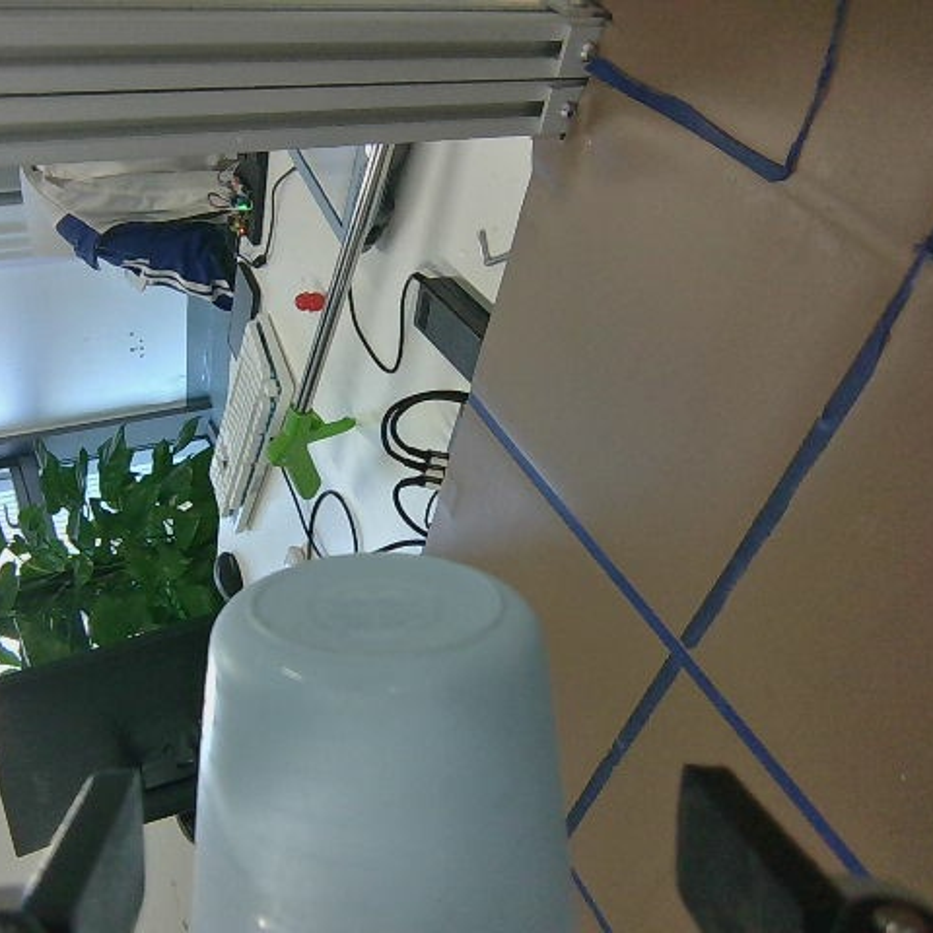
(1) How far off is the cup at (381, 739) from the hand's fingertips? Round it.
Solution: 3 cm
